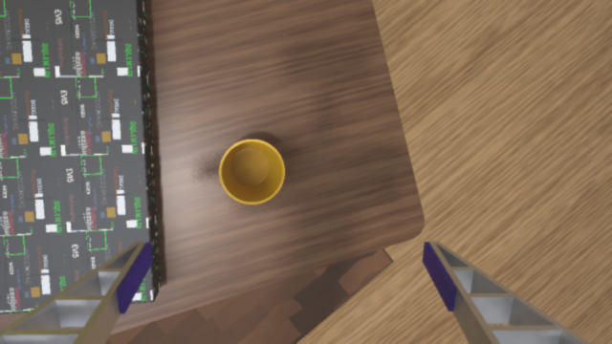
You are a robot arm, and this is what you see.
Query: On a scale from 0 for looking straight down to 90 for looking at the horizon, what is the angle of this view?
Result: 10 degrees
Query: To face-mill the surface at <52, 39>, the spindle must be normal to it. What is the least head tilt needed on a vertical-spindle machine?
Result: 0 degrees
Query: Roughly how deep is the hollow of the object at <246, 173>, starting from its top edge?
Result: 4.7 centimeters
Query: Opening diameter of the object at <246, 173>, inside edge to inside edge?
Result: 4.4 centimeters
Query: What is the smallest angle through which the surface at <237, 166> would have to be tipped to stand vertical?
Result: 90 degrees
